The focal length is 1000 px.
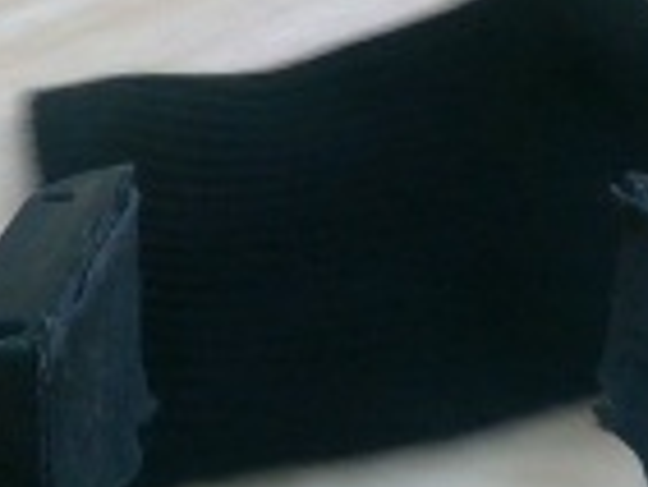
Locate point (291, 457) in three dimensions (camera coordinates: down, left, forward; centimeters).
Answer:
(3.2, 0.5, 15.0)

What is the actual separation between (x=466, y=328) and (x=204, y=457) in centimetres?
4.7

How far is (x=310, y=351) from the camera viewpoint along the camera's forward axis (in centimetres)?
15.8

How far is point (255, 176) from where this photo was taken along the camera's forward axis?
17.1 centimetres

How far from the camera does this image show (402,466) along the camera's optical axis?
0.153 metres

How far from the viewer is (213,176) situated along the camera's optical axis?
0.170m

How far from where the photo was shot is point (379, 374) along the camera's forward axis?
15.8cm

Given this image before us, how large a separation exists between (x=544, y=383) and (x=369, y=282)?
3.2 centimetres

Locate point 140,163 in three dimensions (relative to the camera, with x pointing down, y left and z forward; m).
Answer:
(-0.014, 0.032, 0.171)

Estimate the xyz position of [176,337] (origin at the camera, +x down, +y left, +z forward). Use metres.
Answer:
(0.015, 0.023, 0.155)

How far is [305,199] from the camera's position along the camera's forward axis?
0.556ft

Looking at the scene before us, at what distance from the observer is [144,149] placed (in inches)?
6.81

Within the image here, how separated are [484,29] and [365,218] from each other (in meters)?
0.053

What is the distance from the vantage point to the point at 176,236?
0.539ft

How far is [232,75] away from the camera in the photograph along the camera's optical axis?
0.188 metres
